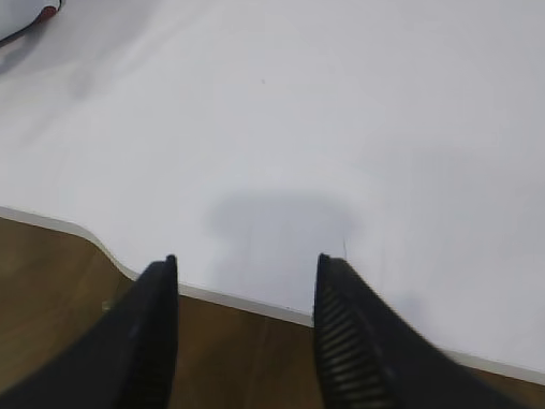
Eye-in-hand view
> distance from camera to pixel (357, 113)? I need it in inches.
Pixel (357, 113) sits about 17.1 in away.
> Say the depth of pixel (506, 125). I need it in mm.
Approximately 436 mm.
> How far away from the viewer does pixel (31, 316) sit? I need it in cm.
I'd estimate 119.3 cm.
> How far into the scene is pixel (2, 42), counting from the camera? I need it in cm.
45.5 cm, roughly.
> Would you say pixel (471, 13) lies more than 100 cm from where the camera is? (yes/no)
No
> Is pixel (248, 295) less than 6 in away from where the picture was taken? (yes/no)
No
